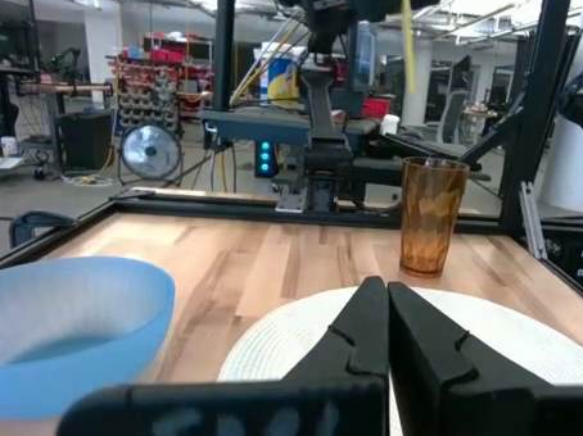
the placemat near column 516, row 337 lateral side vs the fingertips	Right.
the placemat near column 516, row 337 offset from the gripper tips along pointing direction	228 millimetres.
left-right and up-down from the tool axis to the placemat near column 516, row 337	Right: 140 millimetres, down: 169 millimetres.
